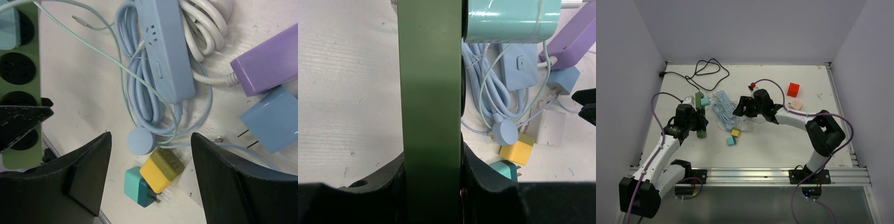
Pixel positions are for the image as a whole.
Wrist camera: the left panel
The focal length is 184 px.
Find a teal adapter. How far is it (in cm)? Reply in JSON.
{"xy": [137, 187], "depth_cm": 25.1}
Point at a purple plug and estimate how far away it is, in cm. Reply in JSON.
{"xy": [267, 60], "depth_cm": 12.5}
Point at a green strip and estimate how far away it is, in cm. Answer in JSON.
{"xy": [20, 84], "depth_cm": 21.6}
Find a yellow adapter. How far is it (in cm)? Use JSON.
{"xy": [165, 168], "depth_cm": 22.1}
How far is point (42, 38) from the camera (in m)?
0.474
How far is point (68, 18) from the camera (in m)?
0.384
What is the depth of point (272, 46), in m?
0.123
